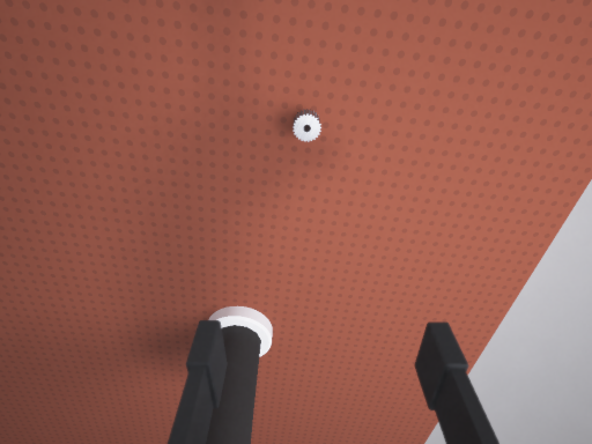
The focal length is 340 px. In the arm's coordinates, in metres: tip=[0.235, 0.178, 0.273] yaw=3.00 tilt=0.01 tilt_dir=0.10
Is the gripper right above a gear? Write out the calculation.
Gear: pixel (306, 119)
Where the gripper would land: (309, 138)
Gap right in the picture ≈ -0.003 m
Gap up in the picture ≈ 0.023 m
Picture right, in the arm's axes = (cos(yaw), sin(yaw)) = (cos(3.00), sin(3.00)) = (-0.990, 0.141)
Picture up, in the arm's axes = (-sin(yaw), cos(yaw)) = (-0.141, -0.990)
Move = gap right × picture right + gap up × picture up = -0.003 × (-0.990, 0.141) + 0.023 × (-0.141, -0.990) = (0.000, -0.023) m
New position = tip + move = (0.235, 0.178) + (0.000, -0.023) = (0.235, 0.155) m
Length of the move = √(0.000² + (-0.023)²) = 0.023 m
Lined up (within 0.02 m)? 0.023 ≥ 0.02, so no
